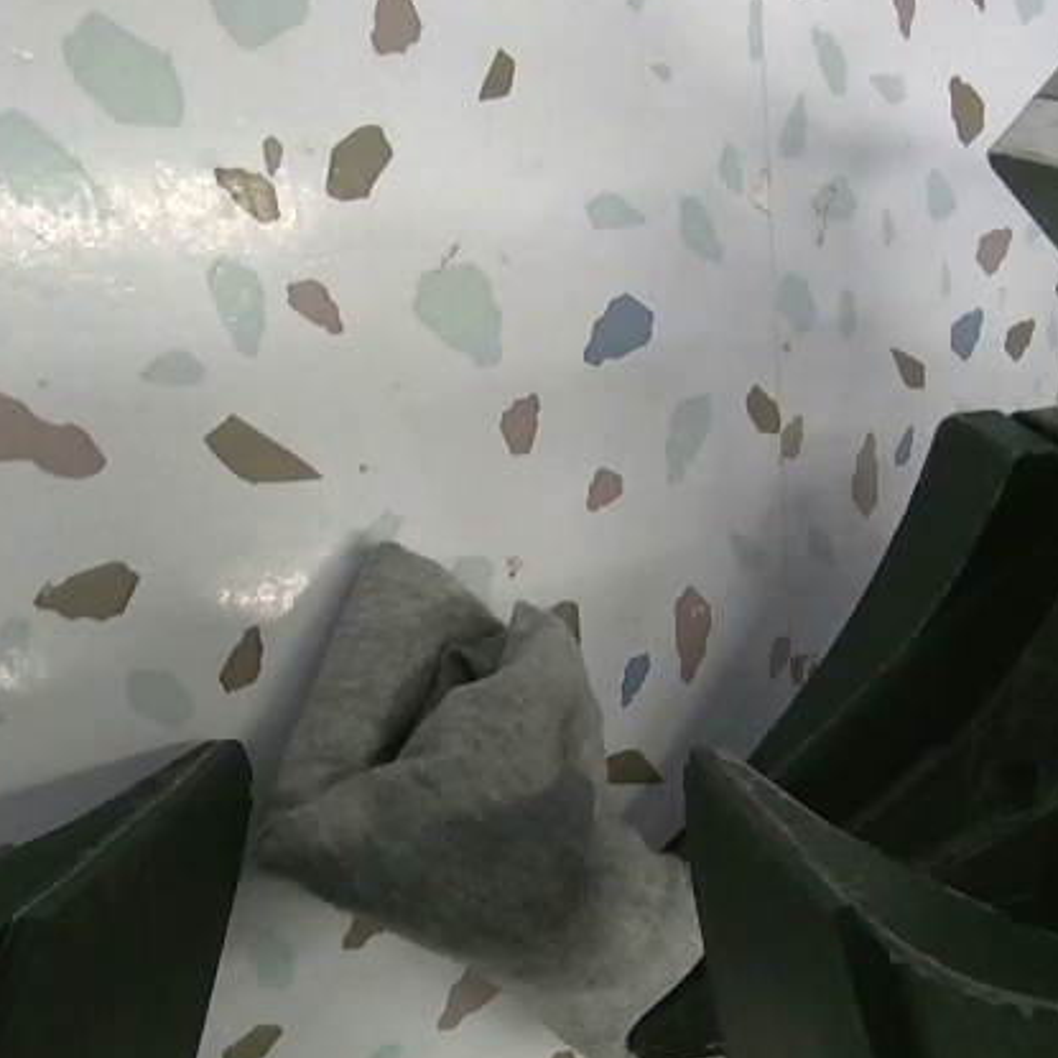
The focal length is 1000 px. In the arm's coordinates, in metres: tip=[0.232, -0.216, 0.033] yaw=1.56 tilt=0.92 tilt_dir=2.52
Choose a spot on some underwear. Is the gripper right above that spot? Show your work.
Underwear: pixel (465, 776)
Going straight down, the gripper lands at: (463, 768)
Error right in the picture ≈ 0.000 m
Error up in the picture ≈ -0.001 m
Picture right, in the arm's axes = (cos(yaw), sin(yaw)) = (cos(1.56), sin(1.56)) = (0.011, 1.000)
Picture up, in the arm's axes = (-sin(yaw), cos(yaw)) = (-1.000, 0.011)
Move = error right × picture right + error up × picture up = 0.000 × (0.011, 1.000) + (-0.001) × (-1.000, 0.011) = (0.001, 0.000) m
Target = tip + move = (0.232, -0.216) + (0.001, 0.000) = (0.233, -0.216) m
Length of the move = √(0.001² + 0.000²) = 0.001 m
Lined up (within 0.02 m)? 0.001 < 0.02, so yes
